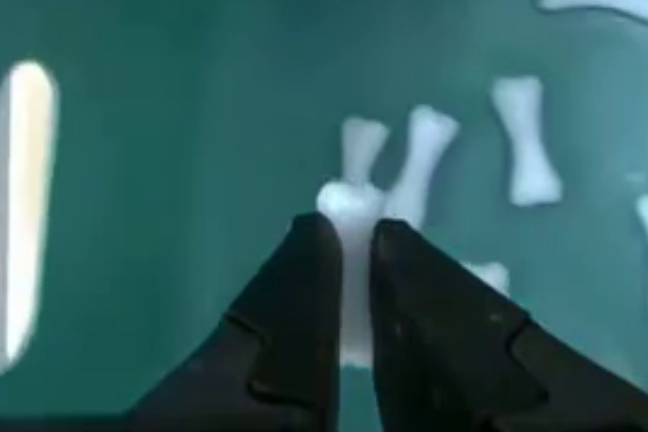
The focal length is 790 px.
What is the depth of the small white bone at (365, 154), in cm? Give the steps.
Real span: about 1.3 cm
Edge pixels: (365, 120), (365, 183)
Apparent span = 183 - 120 = 63 px
Distance from the camera = focal length * real span / apparent span = 790 * 1.3 / 63 = 16.3 cm
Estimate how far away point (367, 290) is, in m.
0.094
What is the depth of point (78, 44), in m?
0.125
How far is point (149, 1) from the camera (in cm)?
13.9
